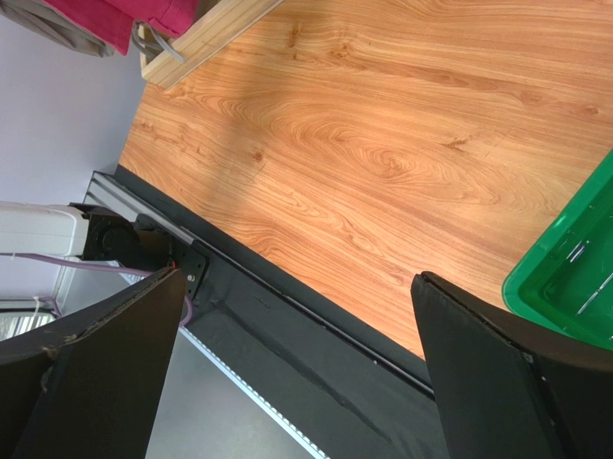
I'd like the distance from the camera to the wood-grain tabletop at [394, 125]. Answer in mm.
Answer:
approximately 450 mm
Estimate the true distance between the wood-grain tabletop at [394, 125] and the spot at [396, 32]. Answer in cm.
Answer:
approximately 11.0 cm
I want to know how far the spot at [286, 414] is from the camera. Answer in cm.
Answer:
approximately 47.4 cm
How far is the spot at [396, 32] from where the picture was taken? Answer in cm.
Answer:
approximately 46.3 cm
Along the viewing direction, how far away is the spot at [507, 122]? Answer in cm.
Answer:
approximately 38.2 cm
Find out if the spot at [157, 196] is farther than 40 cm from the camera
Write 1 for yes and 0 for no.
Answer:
1
